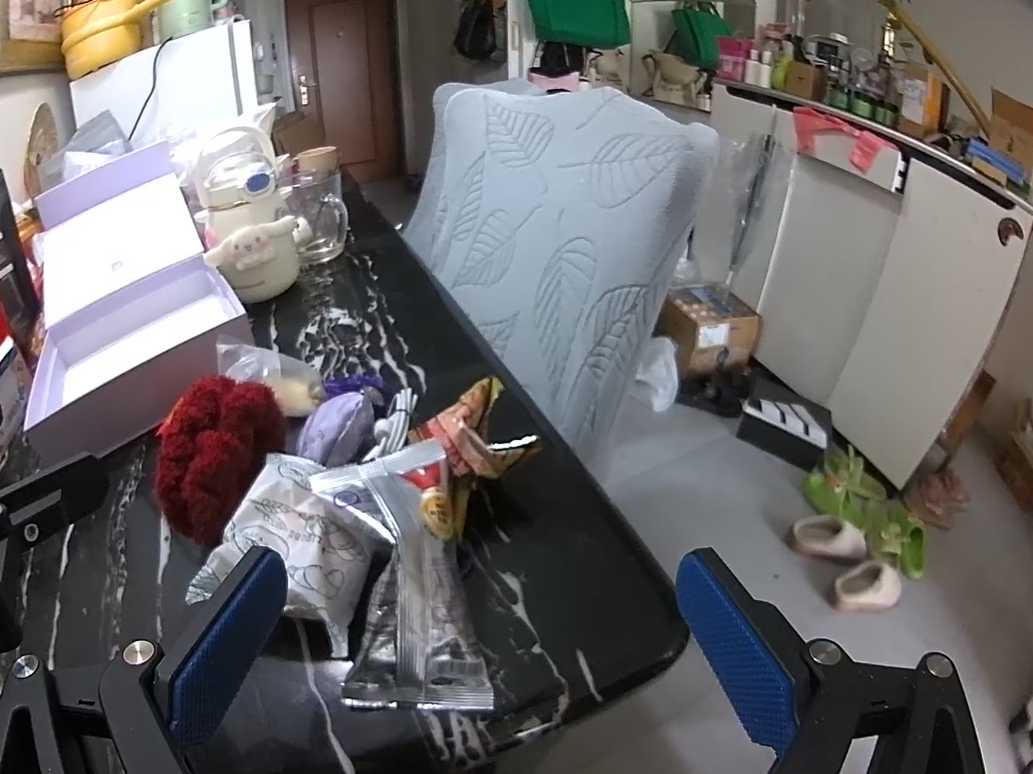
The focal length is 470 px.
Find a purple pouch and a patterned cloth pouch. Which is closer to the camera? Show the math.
Purple pouch: pixel (336, 431), depth: about 24.9 cm
Patterned cloth pouch: pixel (327, 560), depth: about 20.3 cm
Depths: 20.3 < 24.9
Closer: patterned cloth pouch
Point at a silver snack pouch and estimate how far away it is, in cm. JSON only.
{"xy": [421, 657], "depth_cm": 18.0}
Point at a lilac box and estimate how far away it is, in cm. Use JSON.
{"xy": [135, 307], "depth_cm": 43.8}
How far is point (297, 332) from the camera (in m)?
0.427
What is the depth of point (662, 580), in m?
0.232
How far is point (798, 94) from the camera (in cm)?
97.4
